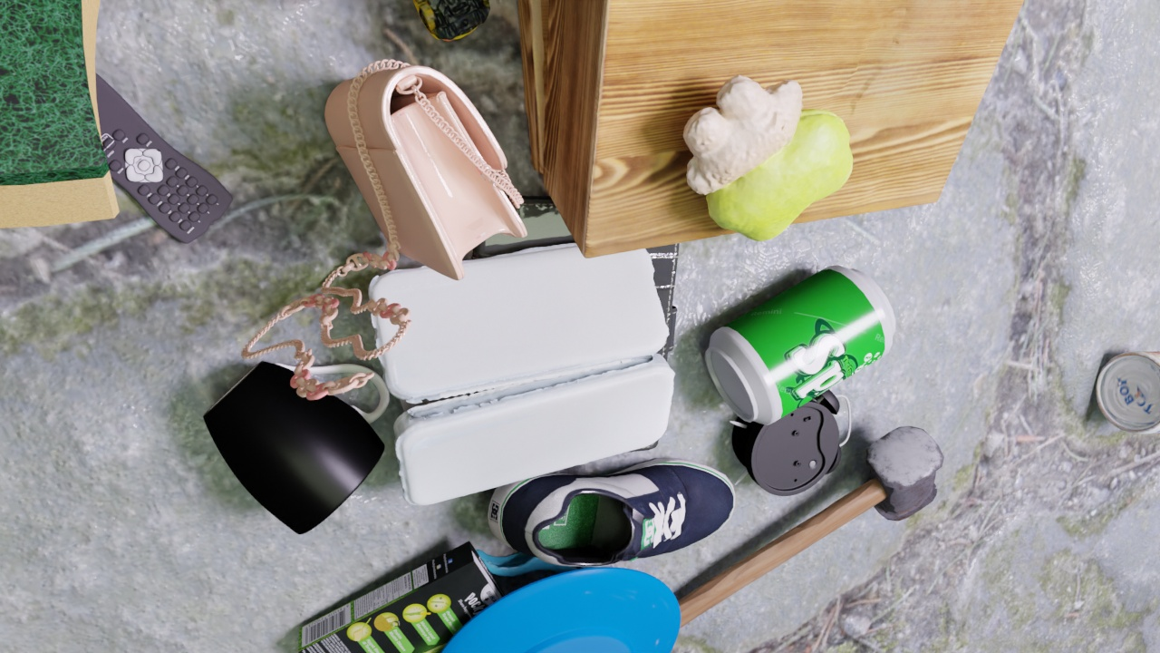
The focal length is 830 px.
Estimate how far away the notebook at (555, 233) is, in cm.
64.5
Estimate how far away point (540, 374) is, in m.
0.55
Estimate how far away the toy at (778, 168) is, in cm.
47.7
